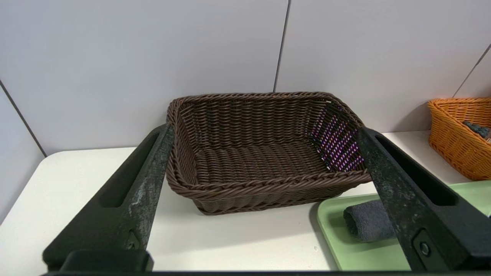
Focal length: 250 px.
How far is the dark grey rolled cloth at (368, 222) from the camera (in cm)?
31.2
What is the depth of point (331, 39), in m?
0.393
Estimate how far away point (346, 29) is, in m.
0.386
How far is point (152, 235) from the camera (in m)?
0.328
